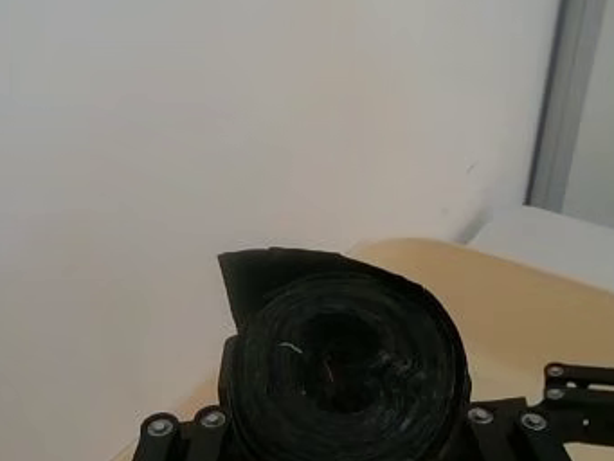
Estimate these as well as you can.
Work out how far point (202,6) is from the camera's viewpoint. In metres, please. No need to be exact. 0.28 m.
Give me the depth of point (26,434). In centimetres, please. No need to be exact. 27 cm.
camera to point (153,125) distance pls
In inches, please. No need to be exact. 11 in.
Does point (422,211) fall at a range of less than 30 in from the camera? Yes.
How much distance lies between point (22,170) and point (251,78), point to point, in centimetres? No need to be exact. 12 cm.
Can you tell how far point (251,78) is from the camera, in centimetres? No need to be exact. 32 cm.
